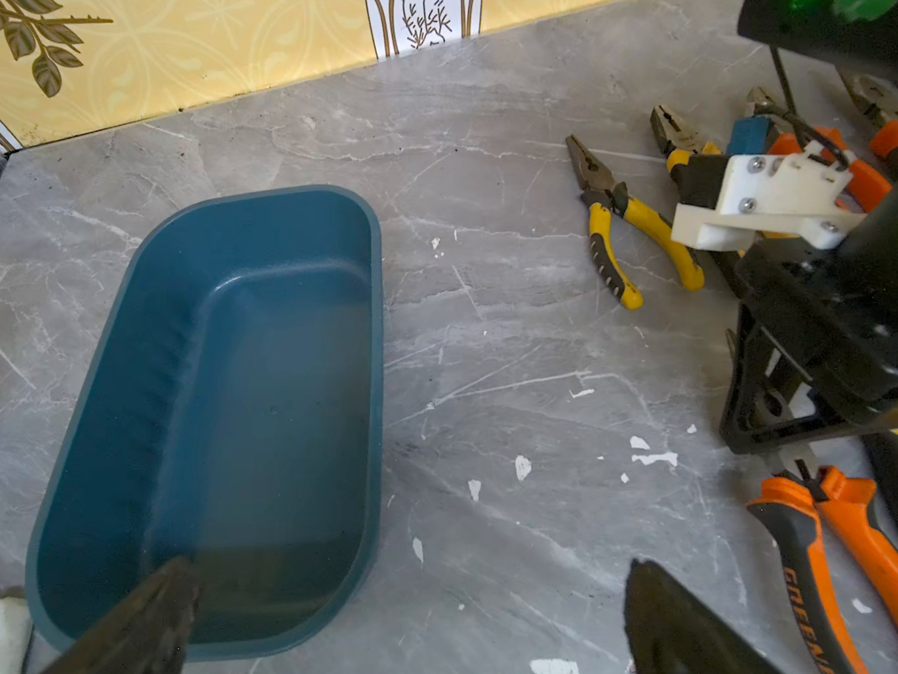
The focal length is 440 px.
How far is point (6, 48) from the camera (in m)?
0.440
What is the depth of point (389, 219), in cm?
35.9
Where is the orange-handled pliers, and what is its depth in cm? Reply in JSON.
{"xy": [886, 581], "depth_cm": 19.5}
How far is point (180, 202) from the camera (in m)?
0.409
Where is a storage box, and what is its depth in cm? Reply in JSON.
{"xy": [213, 398], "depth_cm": 29.8}
